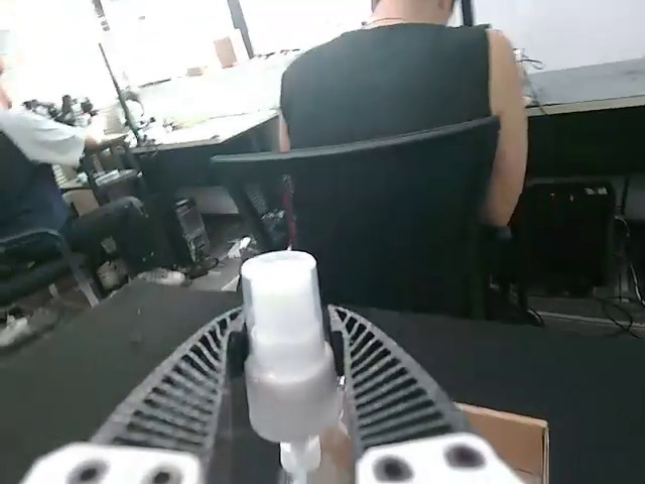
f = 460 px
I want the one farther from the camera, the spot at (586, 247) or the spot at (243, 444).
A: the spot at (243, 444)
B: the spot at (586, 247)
B
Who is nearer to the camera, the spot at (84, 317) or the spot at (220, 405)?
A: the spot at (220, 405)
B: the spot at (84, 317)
A
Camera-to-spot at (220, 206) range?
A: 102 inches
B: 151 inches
A
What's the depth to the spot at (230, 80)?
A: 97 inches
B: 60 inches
A
